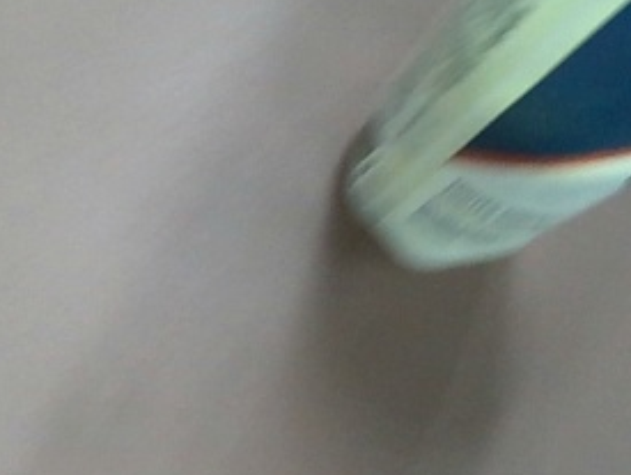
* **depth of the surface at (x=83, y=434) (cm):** 28.4
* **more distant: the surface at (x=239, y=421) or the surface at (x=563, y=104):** surface at (x=239, y=421)
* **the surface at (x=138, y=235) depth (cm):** 30.7
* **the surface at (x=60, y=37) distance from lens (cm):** 32.2
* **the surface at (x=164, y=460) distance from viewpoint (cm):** 28.9
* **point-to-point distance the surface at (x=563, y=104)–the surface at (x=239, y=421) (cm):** 14.8
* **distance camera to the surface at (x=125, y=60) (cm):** 32.6
